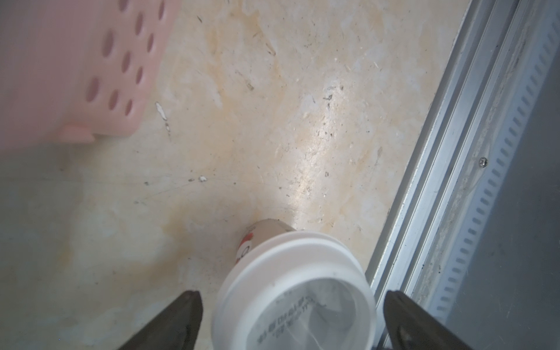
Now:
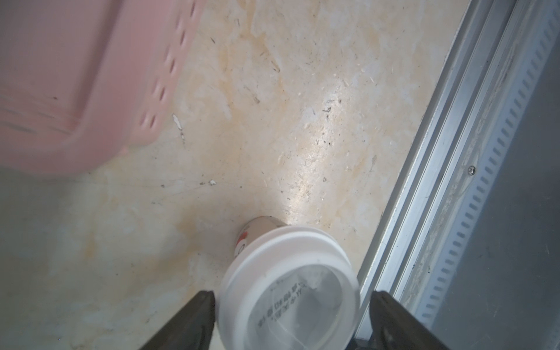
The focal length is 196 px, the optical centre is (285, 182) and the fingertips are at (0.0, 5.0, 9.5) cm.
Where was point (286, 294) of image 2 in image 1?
[292, 307]
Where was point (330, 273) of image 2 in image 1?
[343, 288]
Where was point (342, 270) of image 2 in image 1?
[357, 285]
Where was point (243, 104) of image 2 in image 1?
[235, 91]
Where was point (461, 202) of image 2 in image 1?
[472, 197]
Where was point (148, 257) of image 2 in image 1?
[131, 263]
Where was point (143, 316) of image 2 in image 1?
[128, 329]
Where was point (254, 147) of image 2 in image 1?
[249, 139]
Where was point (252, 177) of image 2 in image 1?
[246, 172]
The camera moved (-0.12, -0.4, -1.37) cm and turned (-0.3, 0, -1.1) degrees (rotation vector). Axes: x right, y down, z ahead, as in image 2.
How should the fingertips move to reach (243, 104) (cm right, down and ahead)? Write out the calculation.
In image 1: (235, 91)
Lens distortion: small
Without the rotation = (235, 91) rotated by (0.3, 0, 1.1) degrees = (237, 89)
Disparity in y = 89 - 104 = -15 px
Pixels from centre = 89 - 182 = -93 px
Depth = (focal length × move down - pixels from centre × move ahead) / disparity = (196 × (-0.4) - (-93) × (-1.37)) / (-15) = (-78.4 - 127.41) / (-15) = -205.81 / (-15) = 13.7 cm
Right of the camera ≈ -3.0 cm
Down from the camera ≈ -5.1 cm
From the fingertips = (right, down, depth) - fingertips = (-3.0, -5.1, 13.7) - (0.0, 5.0, 9.5) = (-3.0, -10.1, 4.2) cm
Between the fingers? no
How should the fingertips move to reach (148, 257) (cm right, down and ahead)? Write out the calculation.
In image 1: (131, 263)
Lens distortion: small
Without the rotation = (131, 263) rotated by (0.3, 0, 1.1) degrees = (130, 259)
Disparity in x = 130 - 148 = -18 px
Pixels from centre = 130 - 285 = -155 px
Depth = (focal length × move right - pixels from centre × move ahead) / disparity = (196 × (-0.12) - (-155) × (-1.37)) / (-18) = (-23.52 - 212.35) / (-18) = -235.87 / (-18) = 13.1 cm
Right of the camera ≈ -9.2 cm
Down from the camera ≈ 4.7 cm
From the fingertips = (right, down, depth) - fingertips = (-9.2, 4.7, 13.1) - (0.0, 5.0, 9.5) = (-9.2, -0.3, 3.6) cm
Between the fingers? no
